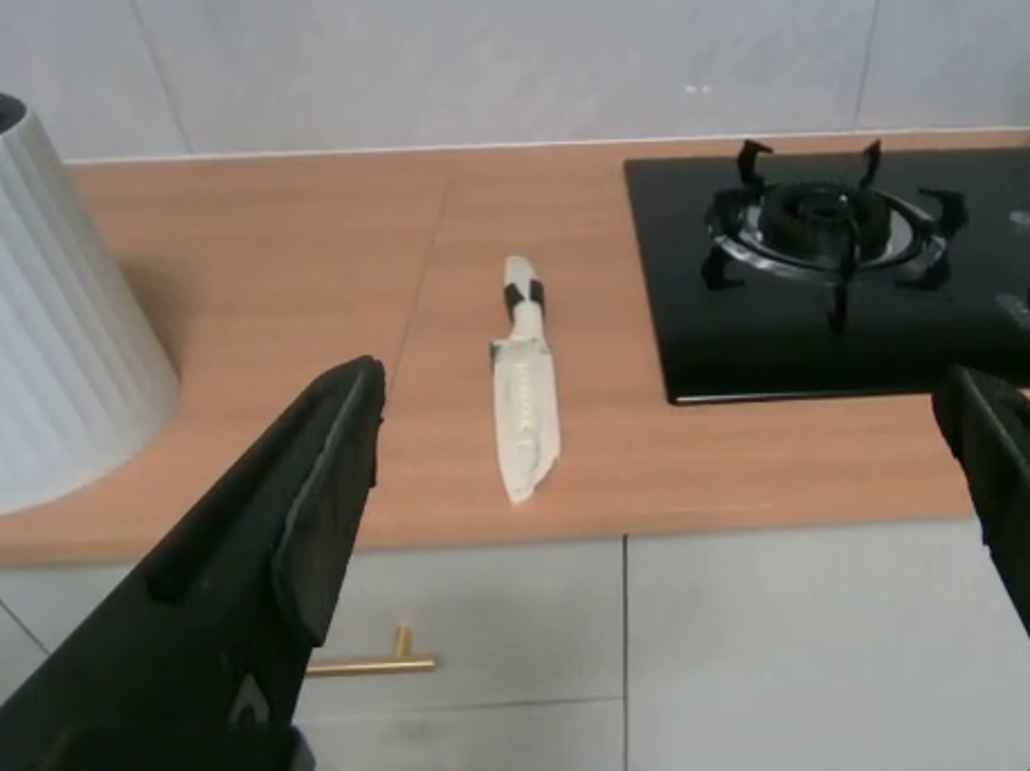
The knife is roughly 0.039 m across.
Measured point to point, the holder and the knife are 0.282 m apart.
